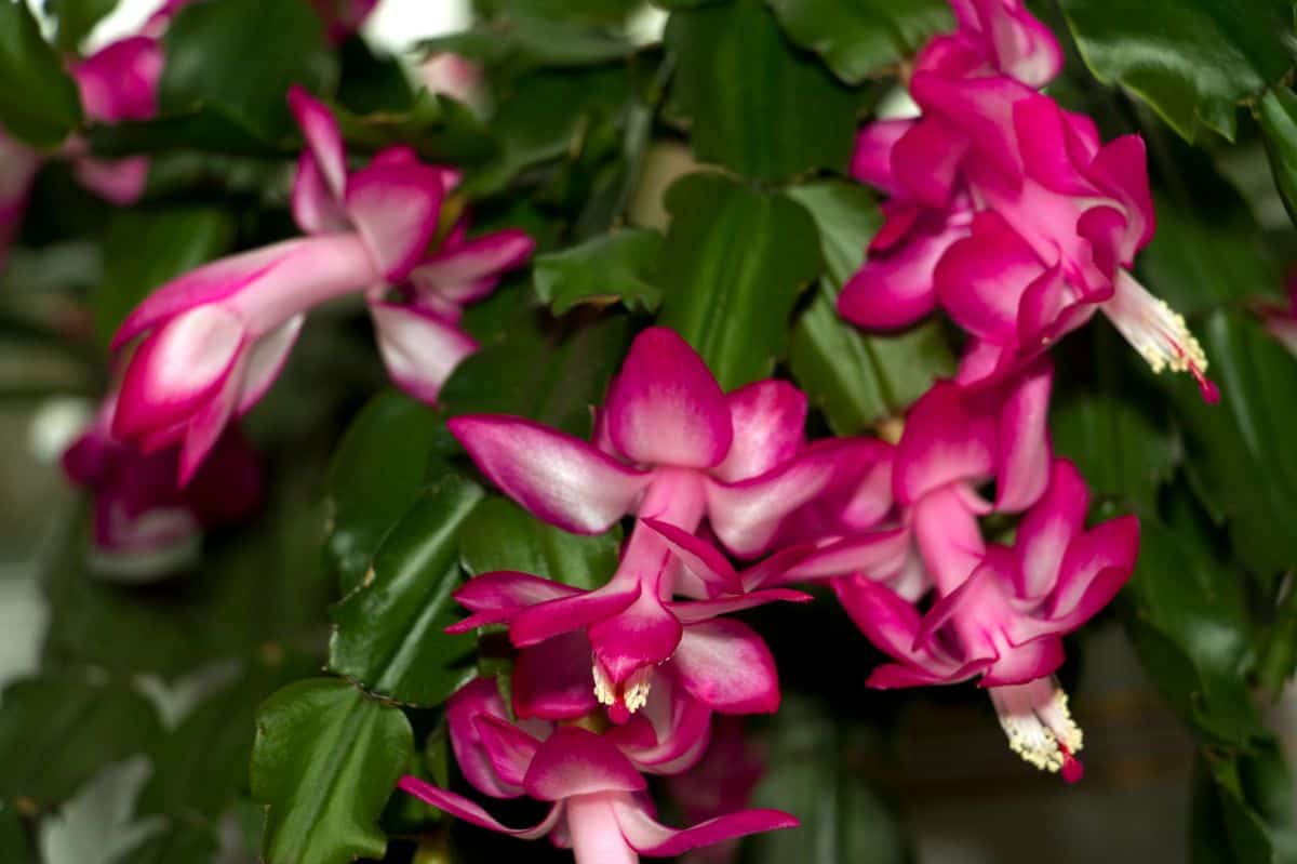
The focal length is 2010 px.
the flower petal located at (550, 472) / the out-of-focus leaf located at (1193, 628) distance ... 12 centimetres
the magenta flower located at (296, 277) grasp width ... 5 centimetres
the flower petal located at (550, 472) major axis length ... 3 centimetres
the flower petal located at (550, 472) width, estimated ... 1 centimetre
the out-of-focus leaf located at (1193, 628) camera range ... 33 centimetres
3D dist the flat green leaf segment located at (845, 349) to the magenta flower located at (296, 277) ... 9 centimetres
